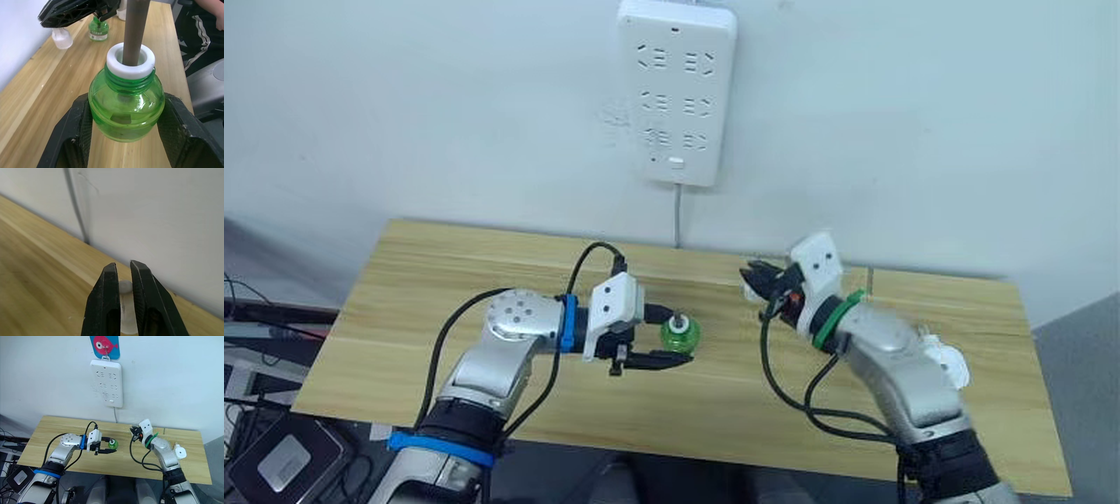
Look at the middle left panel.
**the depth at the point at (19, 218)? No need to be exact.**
29 cm

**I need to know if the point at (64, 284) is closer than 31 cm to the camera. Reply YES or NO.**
YES

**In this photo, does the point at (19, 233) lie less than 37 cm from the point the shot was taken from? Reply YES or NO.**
YES

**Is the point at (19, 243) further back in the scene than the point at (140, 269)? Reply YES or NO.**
YES

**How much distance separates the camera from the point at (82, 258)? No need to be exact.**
21 cm

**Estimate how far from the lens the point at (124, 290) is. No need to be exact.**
9 cm

